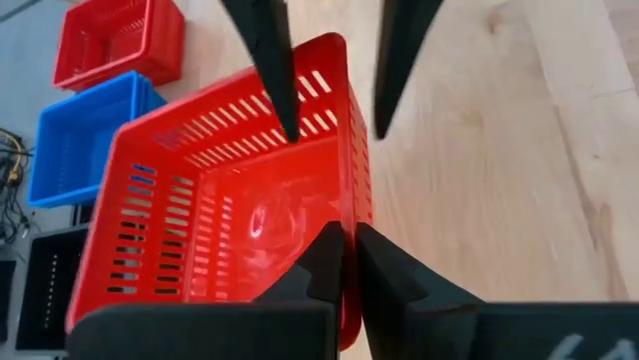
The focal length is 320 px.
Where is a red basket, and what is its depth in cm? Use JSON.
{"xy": [123, 34], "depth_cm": 44.2}
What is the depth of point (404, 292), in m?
0.062
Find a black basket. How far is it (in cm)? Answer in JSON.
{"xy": [56, 246], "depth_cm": 33.9}
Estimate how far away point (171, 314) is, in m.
0.035
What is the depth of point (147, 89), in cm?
32.5
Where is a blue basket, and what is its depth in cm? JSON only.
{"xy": [81, 123], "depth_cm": 38.2}
